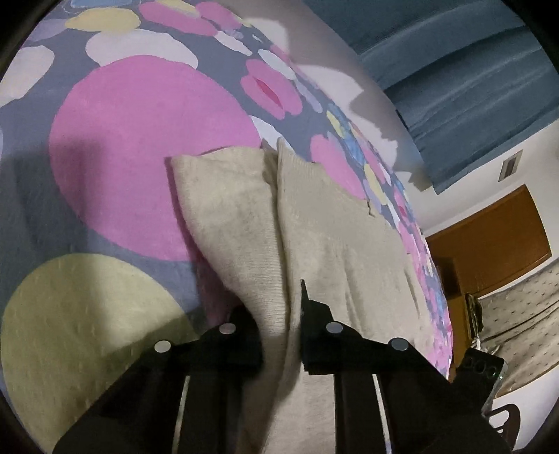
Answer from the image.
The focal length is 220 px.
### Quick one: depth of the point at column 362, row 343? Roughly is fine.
0.07 metres

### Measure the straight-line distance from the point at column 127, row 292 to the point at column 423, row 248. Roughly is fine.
0.94 metres

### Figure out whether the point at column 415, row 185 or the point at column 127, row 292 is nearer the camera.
the point at column 127, row 292

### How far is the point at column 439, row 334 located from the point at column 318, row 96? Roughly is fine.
0.79 metres

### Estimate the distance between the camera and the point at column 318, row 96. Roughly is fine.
0.45 metres

